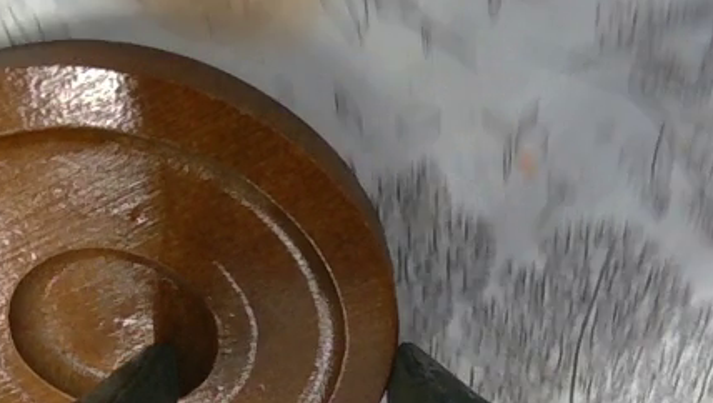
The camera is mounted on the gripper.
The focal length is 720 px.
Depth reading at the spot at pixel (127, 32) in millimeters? 115 mm
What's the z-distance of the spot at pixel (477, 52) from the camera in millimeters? 121 mm
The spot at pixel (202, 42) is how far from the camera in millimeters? 117 mm
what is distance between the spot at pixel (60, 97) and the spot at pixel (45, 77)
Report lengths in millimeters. 4 mm
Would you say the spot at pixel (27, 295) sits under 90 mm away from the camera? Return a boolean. false
